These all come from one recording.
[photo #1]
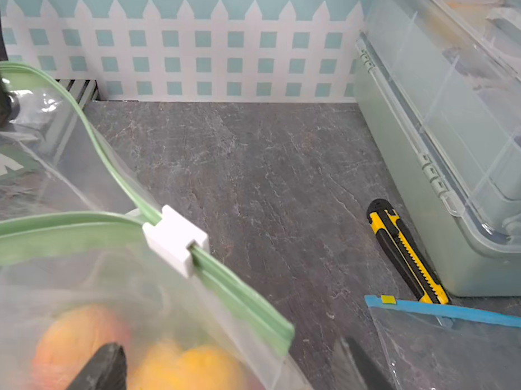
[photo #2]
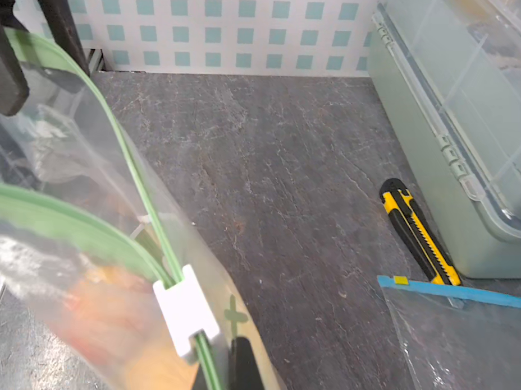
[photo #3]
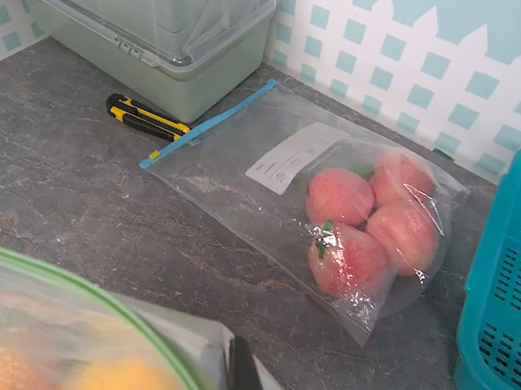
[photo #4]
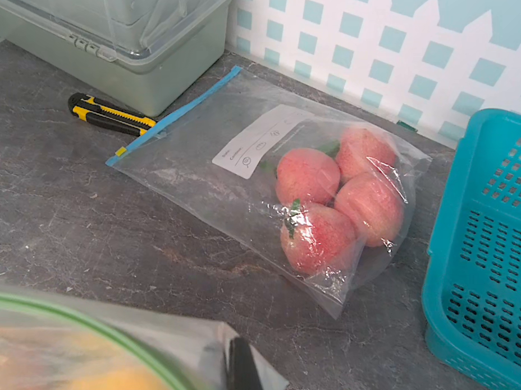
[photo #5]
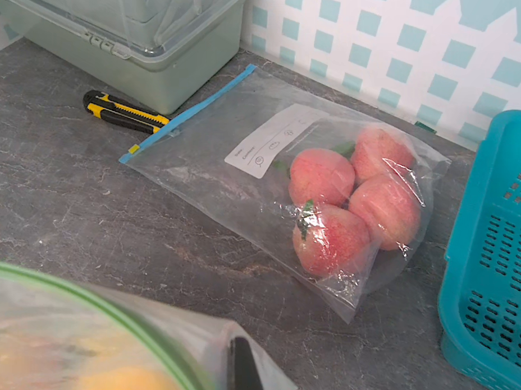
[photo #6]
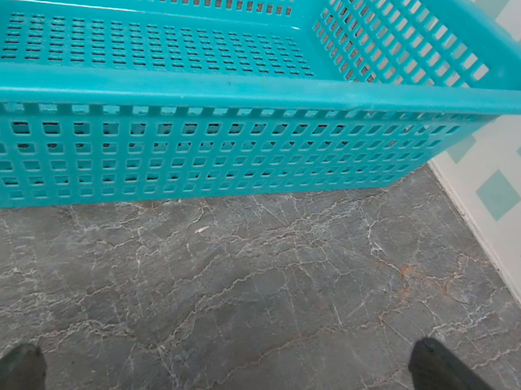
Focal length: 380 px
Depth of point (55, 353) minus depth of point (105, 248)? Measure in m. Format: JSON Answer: {"value_m": -0.034}
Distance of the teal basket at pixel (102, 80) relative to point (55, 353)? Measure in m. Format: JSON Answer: {"value_m": 0.116}
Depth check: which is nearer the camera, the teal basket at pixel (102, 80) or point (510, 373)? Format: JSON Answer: {"value": "teal basket at pixel (102, 80)"}
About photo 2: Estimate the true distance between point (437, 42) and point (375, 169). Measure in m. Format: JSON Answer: {"value_m": 0.173}
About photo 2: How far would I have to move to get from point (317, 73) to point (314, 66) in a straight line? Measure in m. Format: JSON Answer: {"value_m": 0.018}
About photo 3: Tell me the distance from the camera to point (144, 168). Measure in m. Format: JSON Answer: {"value_m": 0.497}
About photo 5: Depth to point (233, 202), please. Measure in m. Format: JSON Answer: {"value_m": 0.465}
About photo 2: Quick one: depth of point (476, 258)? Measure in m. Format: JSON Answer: {"value_m": 0.432}
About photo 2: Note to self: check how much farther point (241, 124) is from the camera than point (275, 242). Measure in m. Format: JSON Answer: {"value_m": 0.118}
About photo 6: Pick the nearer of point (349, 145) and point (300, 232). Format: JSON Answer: {"value": "point (349, 145)"}
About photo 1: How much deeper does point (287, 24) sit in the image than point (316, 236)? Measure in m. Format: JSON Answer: {"value_m": 0.159}
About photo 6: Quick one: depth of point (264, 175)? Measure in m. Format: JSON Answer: {"value_m": 0.216}
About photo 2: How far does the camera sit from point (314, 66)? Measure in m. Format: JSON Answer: {"value_m": 0.743}
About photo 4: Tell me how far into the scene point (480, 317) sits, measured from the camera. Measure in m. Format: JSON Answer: {"value_m": 0.414}
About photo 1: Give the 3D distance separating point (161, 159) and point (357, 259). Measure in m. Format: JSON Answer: {"value_m": 0.310}
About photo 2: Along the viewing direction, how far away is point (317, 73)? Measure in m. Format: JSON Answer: {"value_m": 0.757}
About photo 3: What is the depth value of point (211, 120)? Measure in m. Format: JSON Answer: {"value_m": 0.549}
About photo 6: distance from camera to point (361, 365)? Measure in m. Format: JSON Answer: {"value_m": 0.203}
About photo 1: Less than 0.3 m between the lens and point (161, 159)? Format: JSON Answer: {"value": false}
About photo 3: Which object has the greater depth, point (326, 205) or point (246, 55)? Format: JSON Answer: {"value": "point (246, 55)"}
